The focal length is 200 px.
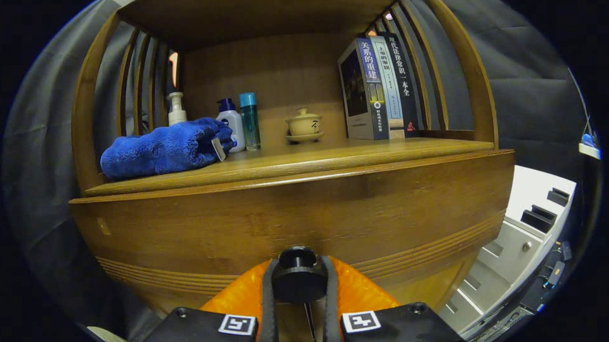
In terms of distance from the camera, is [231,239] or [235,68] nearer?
[231,239]

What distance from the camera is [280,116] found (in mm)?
561

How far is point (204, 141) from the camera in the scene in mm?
252

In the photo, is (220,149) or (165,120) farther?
(165,120)

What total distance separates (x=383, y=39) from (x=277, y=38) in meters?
0.345

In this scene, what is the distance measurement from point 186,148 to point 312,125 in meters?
0.332

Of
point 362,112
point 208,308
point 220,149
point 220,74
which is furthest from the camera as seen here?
point 220,74

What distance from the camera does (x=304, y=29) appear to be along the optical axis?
0.480 meters

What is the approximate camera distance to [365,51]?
1.139 feet

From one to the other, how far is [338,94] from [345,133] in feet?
0.458

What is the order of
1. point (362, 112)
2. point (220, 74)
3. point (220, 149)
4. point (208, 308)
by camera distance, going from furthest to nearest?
point (220, 74) > point (362, 112) > point (220, 149) > point (208, 308)

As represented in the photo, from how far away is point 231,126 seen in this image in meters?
0.477

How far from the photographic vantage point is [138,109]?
12.25 inches

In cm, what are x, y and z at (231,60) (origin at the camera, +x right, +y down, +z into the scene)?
(-22.5, -39.6, 51.3)

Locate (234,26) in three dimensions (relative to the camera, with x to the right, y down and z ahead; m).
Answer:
(-0.193, -0.471, 0.398)

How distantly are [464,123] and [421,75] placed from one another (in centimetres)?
83.0

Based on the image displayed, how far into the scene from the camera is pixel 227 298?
8.2 centimetres

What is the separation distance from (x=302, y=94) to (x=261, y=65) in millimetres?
168

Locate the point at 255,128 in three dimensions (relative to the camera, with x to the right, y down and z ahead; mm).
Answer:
(-123, -125, 495)

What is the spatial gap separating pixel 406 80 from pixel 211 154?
1.377 ft

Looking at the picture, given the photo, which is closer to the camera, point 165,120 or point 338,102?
point 165,120

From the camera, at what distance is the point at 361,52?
348mm

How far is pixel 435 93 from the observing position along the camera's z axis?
0.302 meters
